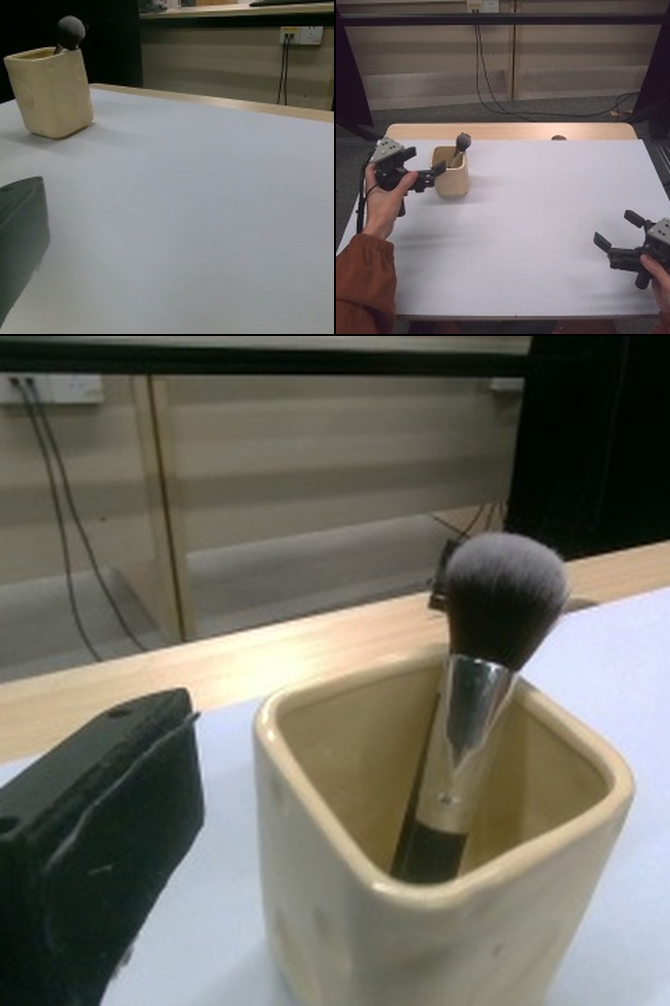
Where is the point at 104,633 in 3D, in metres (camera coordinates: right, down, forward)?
(-0.536, -0.089, 1.521)

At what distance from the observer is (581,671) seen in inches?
14.83

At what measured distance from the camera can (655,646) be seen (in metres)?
0.406

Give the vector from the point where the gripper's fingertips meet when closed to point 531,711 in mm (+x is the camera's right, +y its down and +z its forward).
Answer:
(33, 5, 64)

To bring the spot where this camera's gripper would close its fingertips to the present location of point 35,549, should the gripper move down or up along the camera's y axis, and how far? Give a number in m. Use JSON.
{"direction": "up", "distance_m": 0.246}

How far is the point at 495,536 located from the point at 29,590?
5.088ft

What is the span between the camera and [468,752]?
17.0 centimetres

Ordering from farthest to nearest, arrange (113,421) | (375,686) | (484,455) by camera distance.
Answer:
(484,455)
(113,421)
(375,686)

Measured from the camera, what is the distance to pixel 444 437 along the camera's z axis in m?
1.666

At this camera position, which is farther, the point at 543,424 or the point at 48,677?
the point at 543,424

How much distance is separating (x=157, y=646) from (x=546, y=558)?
1.455 m

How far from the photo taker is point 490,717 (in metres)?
0.168

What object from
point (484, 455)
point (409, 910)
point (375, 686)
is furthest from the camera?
point (484, 455)

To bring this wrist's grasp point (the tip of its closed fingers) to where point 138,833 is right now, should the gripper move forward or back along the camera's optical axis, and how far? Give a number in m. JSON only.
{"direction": "back", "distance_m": 0.033}

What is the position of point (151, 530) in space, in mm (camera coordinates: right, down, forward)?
(-392, -308, 1389)

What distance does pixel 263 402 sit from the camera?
1.370 metres

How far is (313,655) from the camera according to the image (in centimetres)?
41.8

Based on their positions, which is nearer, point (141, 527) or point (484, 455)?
point (141, 527)

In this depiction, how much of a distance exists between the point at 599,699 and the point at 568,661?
42mm

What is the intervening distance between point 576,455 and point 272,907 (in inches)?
54.80

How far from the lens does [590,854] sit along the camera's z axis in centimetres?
14.3

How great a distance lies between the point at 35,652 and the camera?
4.798 feet

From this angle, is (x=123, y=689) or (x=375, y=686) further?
(x=123, y=689)

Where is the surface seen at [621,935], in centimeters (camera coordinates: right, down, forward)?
(11.3, 10.5, 22.6)

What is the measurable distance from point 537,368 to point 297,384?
0.533 m

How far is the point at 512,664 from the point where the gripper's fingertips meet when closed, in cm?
6.3

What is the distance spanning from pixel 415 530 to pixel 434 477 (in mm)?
329
